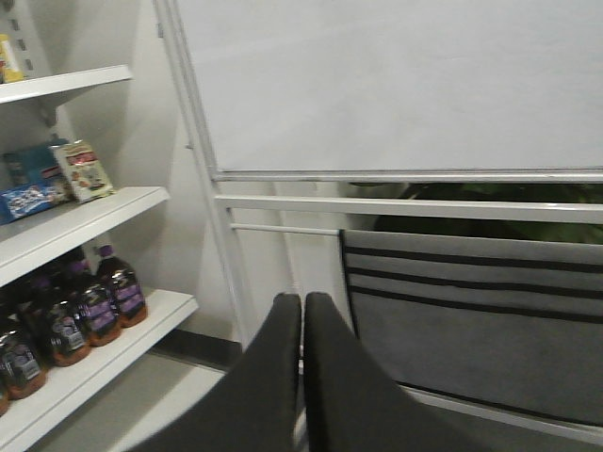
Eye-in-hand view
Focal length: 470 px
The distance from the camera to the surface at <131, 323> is 1114mm.
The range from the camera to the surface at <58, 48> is 1226mm.
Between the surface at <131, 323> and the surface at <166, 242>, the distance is 305mm.
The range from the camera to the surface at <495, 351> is 679mm.
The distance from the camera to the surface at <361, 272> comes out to 739mm.
